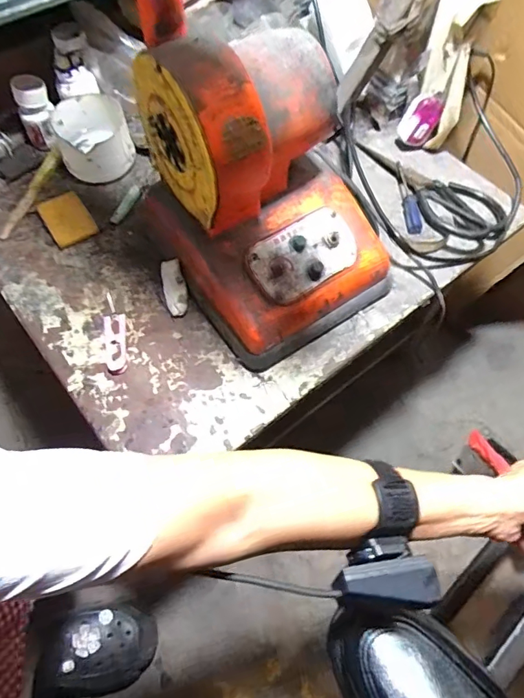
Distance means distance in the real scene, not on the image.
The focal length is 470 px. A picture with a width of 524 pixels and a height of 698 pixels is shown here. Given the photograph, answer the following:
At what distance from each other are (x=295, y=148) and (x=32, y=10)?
0.977 feet

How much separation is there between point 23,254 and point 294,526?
44.8 cm

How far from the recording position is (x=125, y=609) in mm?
677

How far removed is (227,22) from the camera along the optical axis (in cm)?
60.9

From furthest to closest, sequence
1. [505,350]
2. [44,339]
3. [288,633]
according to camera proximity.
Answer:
[505,350] → [288,633] → [44,339]

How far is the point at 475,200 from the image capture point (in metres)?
0.60

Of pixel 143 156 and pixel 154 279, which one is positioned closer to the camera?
pixel 154 279

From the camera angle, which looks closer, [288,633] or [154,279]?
[154,279]

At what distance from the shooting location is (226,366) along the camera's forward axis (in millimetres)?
485

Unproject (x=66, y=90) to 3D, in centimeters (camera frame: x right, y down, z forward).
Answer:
(-24.3, -32.1, 58.0)

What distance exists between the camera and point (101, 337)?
501 millimetres

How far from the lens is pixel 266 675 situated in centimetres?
69.6

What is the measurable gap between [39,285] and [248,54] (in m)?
0.33

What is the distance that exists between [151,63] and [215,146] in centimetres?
7.4

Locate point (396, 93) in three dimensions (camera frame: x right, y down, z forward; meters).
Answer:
(0.179, -0.341, 0.622)

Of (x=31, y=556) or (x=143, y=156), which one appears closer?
(x=31, y=556)

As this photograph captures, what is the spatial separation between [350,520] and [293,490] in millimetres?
45

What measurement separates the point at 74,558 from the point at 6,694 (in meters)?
0.22

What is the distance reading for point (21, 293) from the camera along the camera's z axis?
51.9 centimetres

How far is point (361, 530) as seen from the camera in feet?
1.05

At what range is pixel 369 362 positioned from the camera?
0.77m

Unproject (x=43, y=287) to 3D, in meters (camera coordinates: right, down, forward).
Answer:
(-0.247, -0.070, 0.525)

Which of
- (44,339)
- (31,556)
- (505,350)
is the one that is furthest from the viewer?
(505,350)
